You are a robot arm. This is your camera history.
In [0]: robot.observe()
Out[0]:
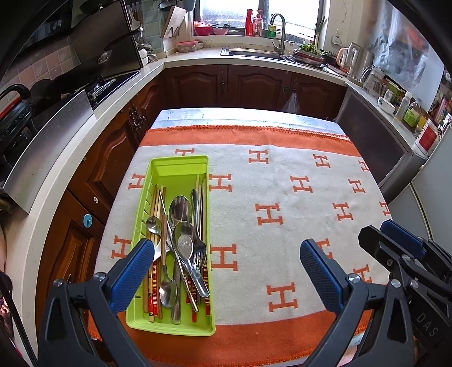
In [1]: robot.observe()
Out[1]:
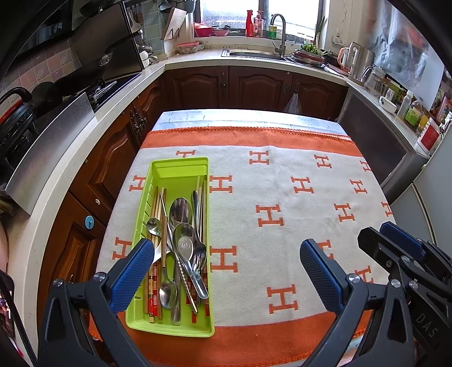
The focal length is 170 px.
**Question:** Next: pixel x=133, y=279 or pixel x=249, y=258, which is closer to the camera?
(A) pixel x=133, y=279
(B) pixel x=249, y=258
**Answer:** A

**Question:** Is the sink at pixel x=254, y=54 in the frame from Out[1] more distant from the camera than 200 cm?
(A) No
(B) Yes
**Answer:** A

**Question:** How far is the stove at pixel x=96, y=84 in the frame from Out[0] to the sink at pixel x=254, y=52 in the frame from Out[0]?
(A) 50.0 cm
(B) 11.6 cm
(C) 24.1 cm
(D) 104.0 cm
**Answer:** D

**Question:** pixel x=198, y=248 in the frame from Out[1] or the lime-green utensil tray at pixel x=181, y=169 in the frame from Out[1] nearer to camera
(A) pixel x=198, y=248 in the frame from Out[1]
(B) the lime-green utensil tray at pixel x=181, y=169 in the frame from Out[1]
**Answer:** A

